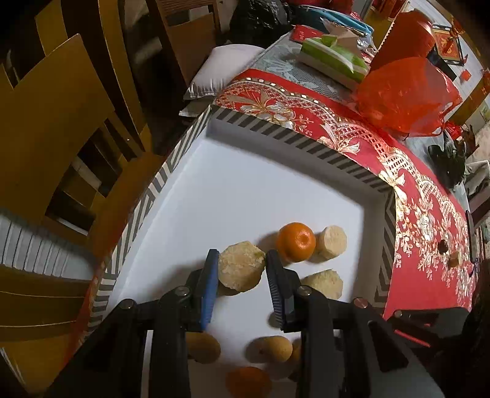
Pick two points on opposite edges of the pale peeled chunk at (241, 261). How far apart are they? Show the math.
Physical size ~ 3.2 cm
Endpoints: (241, 241), (241, 292)
Apparent size = 292 - 241 = 51 px
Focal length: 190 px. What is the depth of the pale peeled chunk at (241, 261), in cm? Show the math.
Distance from the camera = focal length * physical size / apparent size = 190 * 3.2 / 51 = 11.9 cm
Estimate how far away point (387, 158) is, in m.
0.24
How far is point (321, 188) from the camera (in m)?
0.19
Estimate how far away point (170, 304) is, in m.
0.07
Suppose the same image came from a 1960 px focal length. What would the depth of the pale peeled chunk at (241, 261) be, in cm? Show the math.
Distance from the camera = focal length * physical size / apparent size = 1960 * 3.2 / 51 = 123.0 cm
